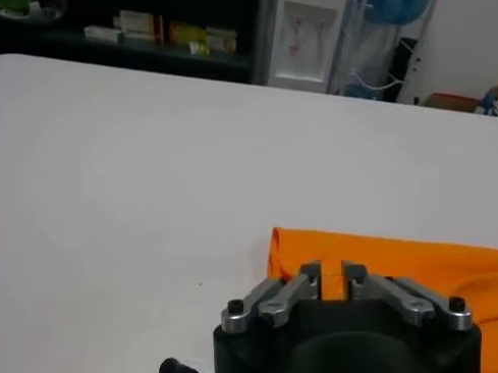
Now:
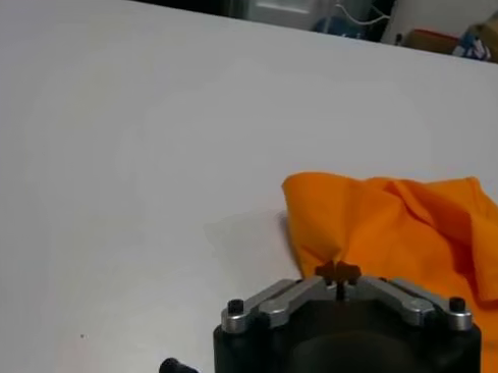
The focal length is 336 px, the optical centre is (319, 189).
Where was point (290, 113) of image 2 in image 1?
[223, 152]
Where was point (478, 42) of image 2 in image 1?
[497, 102]
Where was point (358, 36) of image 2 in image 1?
[375, 98]
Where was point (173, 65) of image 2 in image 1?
[130, 114]
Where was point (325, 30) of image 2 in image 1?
[341, 93]
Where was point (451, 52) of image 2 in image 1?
[471, 111]
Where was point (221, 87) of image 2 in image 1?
[166, 130]
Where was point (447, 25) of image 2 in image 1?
[467, 88]
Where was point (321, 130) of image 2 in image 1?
[248, 167]
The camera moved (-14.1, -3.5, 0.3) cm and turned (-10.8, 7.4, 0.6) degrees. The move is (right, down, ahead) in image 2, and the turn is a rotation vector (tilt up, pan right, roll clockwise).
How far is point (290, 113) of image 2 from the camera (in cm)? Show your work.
In image 1: (223, 152)
Lens distortion: small
With the camera's turn undone = (223, 152) rotated by (10.8, -7.4, -0.6) degrees = (168, 84)
Parallax in x = 168 − 290 = -122 px
Pixels from centre = 168 − 319 = -151 px
Depth = (focal length × move right − pixels from centre × move ahead) / parallax = (336 × (-14.1) − (-151) × 0.3) / (-122) = (-4737.6 − (-45.3)) / (-122) = -4692.3 / (-122) = 38.5 cm
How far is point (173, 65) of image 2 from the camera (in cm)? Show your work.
In image 1: (130, 114)
Lens distortion: small
With the camera's turn undone = (130, 114) rotated by (10.8, -7.4, -0.6) degrees = (51, 36)
Parallax in x = 51 − 173 = -122 px
Pixels from centre = 51 − 319 = -268 px
Depth = (focal length × move right − pixels from centre × move ahead) / parallax = (336 × (-14.1) − (-268) × 0.3) / (-122) = (-4737.6 − (-80.4)) / (-122) = -4657.2 / (-122) = 38.2 cm
